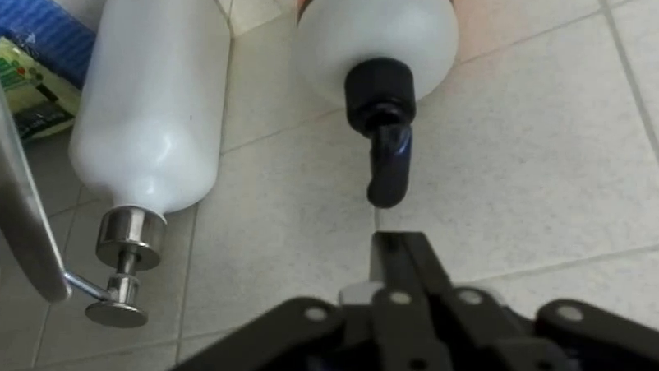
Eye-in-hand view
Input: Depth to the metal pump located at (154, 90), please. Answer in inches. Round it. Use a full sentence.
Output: The estimated depth of the metal pump located at (154, 90) from the camera is 12 in.
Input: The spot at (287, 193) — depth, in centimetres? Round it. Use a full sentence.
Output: The depth of the spot at (287, 193) is 30 cm.
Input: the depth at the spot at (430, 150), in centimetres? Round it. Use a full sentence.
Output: The spot at (430, 150) sits 27 cm from the camera.
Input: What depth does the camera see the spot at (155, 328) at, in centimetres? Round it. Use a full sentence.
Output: The spot at (155, 328) sits 30 cm from the camera.
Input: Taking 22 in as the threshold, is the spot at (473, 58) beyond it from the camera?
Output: Nope.
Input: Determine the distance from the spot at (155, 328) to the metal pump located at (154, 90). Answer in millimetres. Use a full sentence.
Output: The distance separating the spot at (155, 328) and the metal pump located at (154, 90) is roughly 121 mm.
